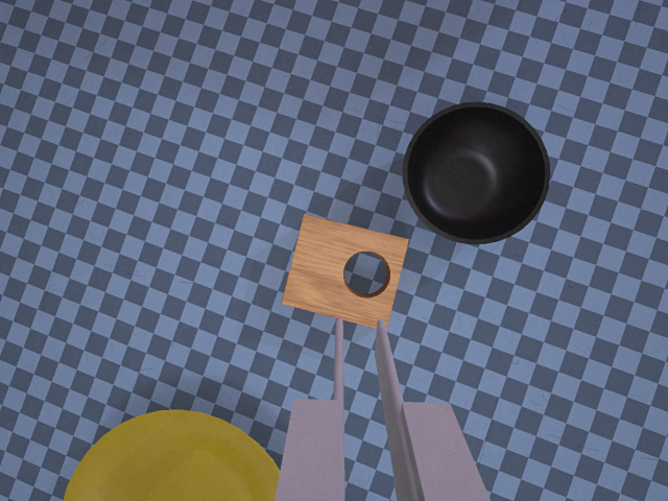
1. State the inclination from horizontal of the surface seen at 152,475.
approximately 0°
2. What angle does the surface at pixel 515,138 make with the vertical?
approximately 26°
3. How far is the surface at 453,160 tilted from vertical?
approximately 90°
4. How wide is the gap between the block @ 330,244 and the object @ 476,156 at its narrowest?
approximately 0.5 in
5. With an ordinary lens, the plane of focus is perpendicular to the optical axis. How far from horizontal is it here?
approximately 4°
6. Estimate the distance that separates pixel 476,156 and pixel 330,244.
approximately 4.6 in
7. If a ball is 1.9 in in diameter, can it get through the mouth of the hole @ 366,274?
no
